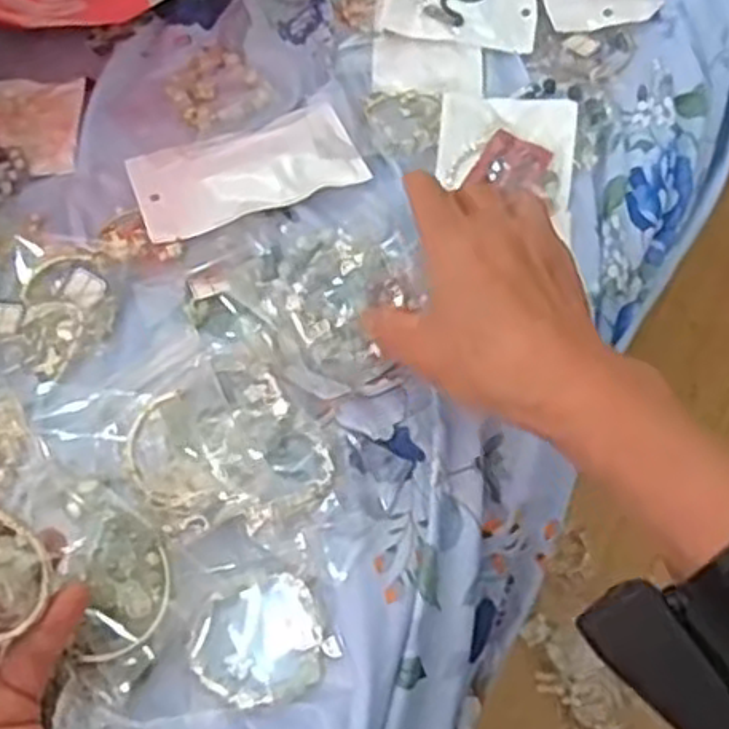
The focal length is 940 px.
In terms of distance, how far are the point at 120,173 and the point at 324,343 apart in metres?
0.174

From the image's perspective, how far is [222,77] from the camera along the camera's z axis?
0.582m

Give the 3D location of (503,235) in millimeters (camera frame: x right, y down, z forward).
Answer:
(60, -56, 409)

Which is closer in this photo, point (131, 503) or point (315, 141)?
point (131, 503)

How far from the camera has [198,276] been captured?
0.496 m

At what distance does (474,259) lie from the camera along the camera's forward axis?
402mm

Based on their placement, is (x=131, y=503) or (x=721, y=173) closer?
(x=131, y=503)

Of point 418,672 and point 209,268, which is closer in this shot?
point 418,672

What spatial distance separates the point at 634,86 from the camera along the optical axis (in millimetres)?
565

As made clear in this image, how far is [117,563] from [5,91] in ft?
1.076

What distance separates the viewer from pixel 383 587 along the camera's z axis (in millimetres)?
414

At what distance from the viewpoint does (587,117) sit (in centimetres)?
55.4

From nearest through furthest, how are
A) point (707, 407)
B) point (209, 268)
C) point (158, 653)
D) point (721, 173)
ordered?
point (158, 653) → point (209, 268) → point (721, 173) → point (707, 407)

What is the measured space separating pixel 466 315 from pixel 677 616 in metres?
0.141

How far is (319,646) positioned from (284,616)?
20mm

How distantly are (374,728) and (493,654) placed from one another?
17.5cm

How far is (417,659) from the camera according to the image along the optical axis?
0.411 m

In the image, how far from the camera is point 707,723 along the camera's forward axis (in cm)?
35.0

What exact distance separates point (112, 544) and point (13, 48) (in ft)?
1.155

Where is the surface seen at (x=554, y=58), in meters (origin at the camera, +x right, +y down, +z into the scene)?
(0.117, -0.189, 0.582)

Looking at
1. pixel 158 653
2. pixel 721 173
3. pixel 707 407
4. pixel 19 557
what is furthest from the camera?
pixel 707 407

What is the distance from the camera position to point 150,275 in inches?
19.59

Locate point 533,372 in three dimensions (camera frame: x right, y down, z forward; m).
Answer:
(0.068, 0.003, 0.381)
